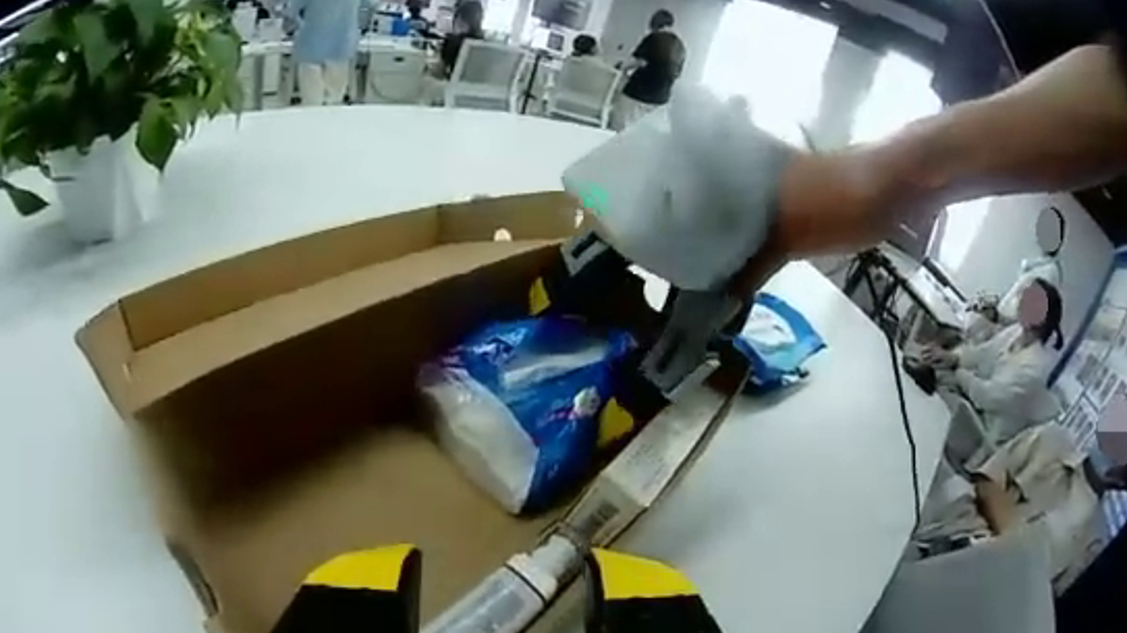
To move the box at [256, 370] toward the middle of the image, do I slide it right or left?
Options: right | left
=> right
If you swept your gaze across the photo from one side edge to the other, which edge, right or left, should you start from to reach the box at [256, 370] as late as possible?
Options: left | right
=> right
